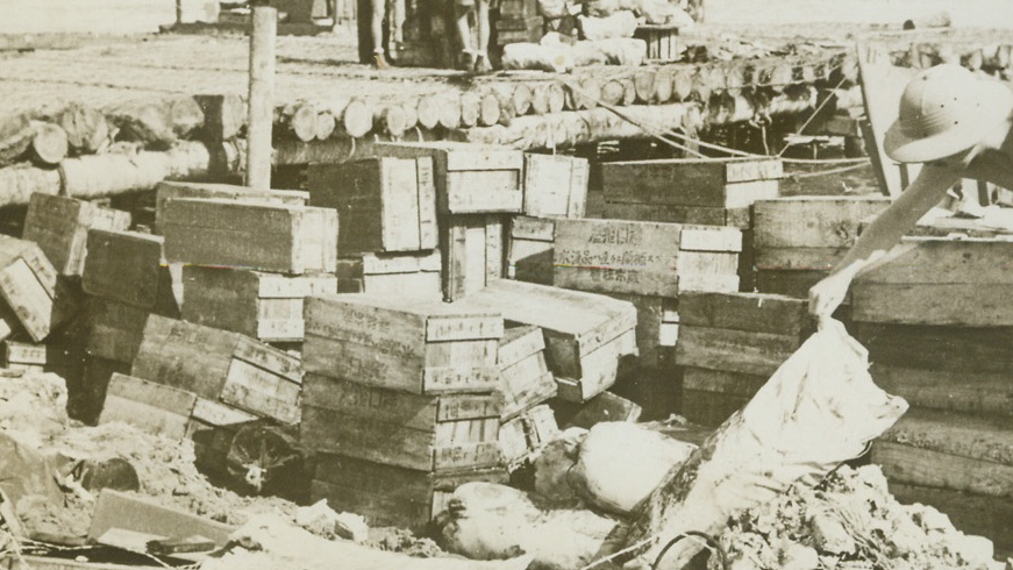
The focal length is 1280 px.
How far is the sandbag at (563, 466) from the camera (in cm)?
613.3
